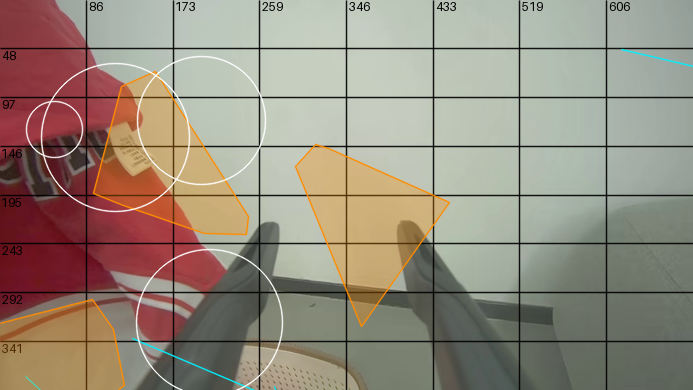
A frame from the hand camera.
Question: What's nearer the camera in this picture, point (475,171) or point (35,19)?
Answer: point (35,19)

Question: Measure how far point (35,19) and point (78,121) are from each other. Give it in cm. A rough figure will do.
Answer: 5 centimeters

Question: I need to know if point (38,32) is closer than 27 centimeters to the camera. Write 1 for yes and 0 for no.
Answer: 1

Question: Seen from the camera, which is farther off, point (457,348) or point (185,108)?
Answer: point (185,108)

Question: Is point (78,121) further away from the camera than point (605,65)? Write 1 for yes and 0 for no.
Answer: 0

